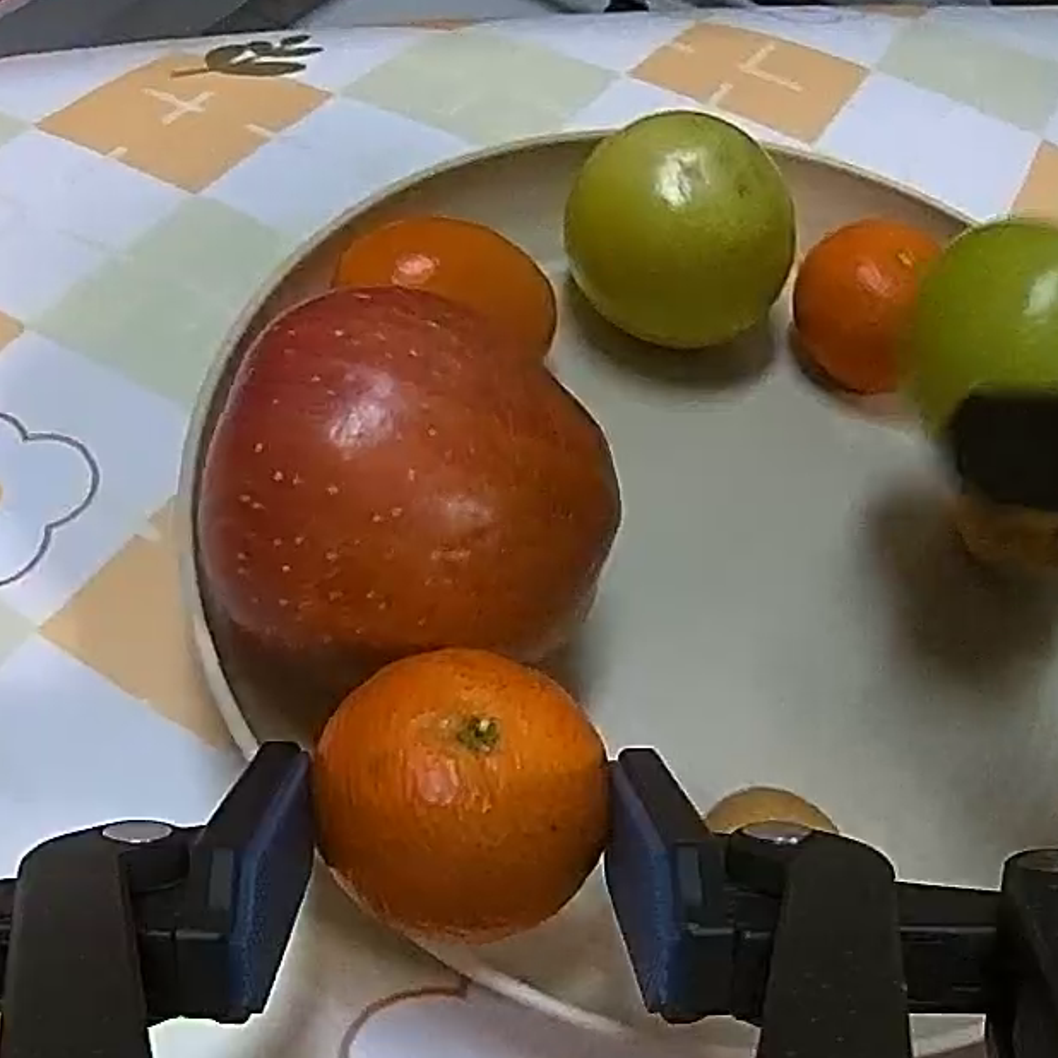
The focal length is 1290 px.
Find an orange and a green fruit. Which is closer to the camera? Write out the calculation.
Orange: pixel (461, 781), depth ~ 14.0 cm
Green fruit: pixel (680, 225), depth ~ 23.7 cm
Depths: 14.0 < 23.7
Closer to the camera: orange
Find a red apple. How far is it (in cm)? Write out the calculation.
Position in the image: (404, 487)
Edge pixels: (202, 475), (615, 475)
Span in pixels = 615 - 202 = 413 px
Physical span ~ 5.8 cm
Depth = focal length * physical span / span in pixels = 1290 * 5.8 / 413 = 18.1 cm
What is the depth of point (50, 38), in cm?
91.1
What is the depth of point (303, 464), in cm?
16.8
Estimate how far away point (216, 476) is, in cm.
17.5
